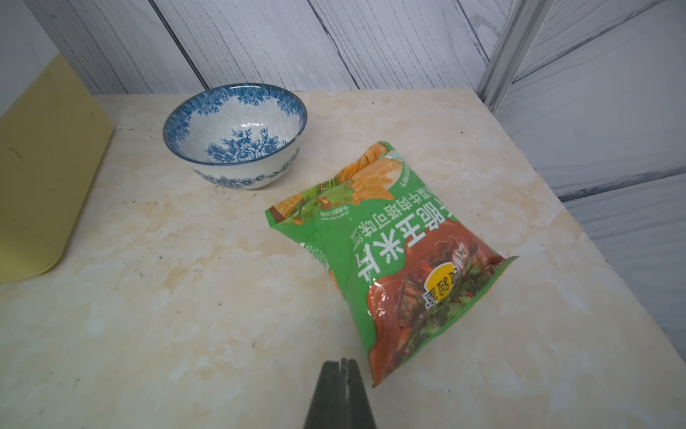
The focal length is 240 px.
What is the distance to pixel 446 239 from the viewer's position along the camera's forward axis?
0.146 metres

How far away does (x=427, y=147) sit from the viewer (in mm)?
280

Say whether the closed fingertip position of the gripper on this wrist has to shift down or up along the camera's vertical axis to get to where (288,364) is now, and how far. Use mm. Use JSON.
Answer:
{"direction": "down", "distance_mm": 29}

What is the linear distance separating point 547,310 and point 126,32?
20.43 inches

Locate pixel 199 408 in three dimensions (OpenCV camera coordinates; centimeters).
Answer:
(-8.0, 9.7, 13.7)

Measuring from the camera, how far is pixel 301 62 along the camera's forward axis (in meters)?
0.338

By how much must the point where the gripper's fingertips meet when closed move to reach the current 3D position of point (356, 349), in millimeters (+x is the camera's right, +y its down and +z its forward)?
(10, 23, 60)

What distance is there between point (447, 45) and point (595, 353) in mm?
360

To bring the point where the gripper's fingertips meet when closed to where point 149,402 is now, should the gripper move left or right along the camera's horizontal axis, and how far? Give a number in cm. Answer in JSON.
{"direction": "left", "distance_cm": 11.0}

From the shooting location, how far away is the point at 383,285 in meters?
0.131

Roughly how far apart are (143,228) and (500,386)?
287mm

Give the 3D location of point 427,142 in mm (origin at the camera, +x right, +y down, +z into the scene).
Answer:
(105, -93, 285)

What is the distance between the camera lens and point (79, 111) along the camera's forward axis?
23.3cm

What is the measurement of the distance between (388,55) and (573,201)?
0.960 feet

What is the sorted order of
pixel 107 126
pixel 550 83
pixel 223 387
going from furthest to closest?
pixel 550 83, pixel 107 126, pixel 223 387

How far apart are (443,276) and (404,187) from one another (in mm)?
57

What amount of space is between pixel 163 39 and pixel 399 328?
0.417 metres

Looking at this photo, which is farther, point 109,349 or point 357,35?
point 357,35

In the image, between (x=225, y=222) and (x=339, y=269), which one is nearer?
(x=339, y=269)

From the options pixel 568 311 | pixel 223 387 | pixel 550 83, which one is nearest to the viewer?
pixel 223 387

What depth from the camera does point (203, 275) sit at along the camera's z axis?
0.182 meters

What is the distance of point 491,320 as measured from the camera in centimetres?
16.8

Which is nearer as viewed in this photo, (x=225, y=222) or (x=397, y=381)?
(x=397, y=381)

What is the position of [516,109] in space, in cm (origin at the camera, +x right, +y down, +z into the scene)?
(25.5, -15.7, 34.5)

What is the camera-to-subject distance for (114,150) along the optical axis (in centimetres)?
26.3

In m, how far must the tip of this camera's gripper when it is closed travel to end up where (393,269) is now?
0.056

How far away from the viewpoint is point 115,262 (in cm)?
18.8
